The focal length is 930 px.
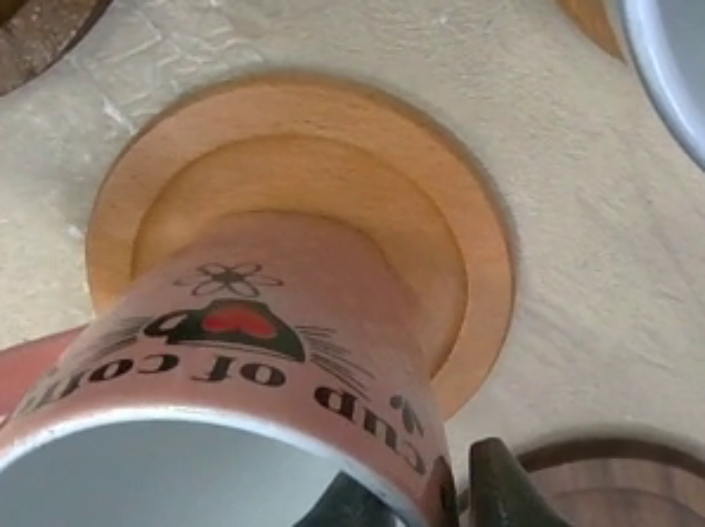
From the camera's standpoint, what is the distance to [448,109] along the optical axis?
18.7cm

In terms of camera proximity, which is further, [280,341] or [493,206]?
[493,206]

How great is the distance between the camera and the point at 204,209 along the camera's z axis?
19.3 cm

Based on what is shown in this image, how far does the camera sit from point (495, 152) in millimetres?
190

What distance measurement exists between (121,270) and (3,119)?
37 mm

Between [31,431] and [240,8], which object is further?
[240,8]

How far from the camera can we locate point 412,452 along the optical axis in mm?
121

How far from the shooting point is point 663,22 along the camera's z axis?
8.7 cm

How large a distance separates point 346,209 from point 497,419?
0.07 m

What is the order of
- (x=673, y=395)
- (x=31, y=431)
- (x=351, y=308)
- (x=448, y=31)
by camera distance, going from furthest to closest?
(x=673, y=395), (x=448, y=31), (x=351, y=308), (x=31, y=431)

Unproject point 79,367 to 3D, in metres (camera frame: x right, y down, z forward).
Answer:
(-0.035, 0.014, 0.121)

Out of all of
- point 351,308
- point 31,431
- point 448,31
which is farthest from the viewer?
point 448,31

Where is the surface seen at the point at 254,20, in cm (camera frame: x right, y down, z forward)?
(-1.8, -4.6, 18.3)

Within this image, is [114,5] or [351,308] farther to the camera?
[114,5]

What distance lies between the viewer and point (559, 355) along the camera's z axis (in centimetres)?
20.9

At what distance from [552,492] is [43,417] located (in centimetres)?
13.9

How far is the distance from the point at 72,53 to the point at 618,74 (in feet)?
0.35

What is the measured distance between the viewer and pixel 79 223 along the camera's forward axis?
203 mm

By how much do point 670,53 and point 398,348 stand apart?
0.07 meters

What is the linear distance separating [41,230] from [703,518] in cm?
16.8

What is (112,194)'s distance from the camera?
0.633 ft

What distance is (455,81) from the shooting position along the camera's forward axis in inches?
7.26

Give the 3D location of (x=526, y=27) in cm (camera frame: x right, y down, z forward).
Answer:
(3.3, -4.5, 17.9)
